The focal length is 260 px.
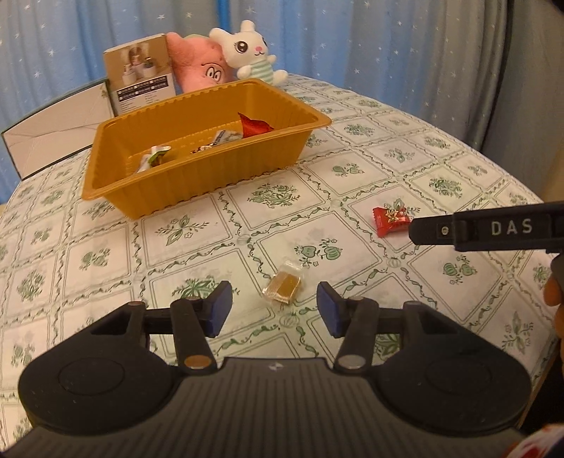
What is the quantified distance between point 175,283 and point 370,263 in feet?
0.536

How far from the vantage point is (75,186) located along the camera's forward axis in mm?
320

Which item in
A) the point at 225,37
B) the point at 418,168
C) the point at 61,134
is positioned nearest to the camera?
the point at 418,168

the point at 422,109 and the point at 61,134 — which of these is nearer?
the point at 61,134

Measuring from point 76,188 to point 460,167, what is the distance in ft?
1.897

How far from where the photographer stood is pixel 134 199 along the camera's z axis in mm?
237

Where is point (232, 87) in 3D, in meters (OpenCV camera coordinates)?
(-0.069, -0.220, 0.384)

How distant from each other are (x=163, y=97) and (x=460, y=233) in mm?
562

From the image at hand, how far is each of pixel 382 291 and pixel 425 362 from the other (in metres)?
0.143

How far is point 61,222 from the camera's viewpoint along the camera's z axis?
0.265 metres

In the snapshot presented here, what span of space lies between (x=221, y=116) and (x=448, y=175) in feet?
1.170

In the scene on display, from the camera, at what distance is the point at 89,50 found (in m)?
0.551

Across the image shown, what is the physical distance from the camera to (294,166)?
0.321m

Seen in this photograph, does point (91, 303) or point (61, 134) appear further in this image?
point (61, 134)

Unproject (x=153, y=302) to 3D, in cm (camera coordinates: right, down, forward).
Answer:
(-9.8, 6.4, 18.9)

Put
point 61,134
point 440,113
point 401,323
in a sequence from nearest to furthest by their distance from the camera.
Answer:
point 401,323, point 61,134, point 440,113

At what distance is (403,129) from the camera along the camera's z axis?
40.5cm

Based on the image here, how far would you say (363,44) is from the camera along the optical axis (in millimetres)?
728

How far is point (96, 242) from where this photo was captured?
0.784 feet

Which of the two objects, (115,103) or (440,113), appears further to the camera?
(440,113)

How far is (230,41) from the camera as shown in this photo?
0.458m

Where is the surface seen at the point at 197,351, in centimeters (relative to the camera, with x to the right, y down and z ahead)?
(-2.1, 3.5, 6.4)

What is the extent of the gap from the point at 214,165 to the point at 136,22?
70.7 cm
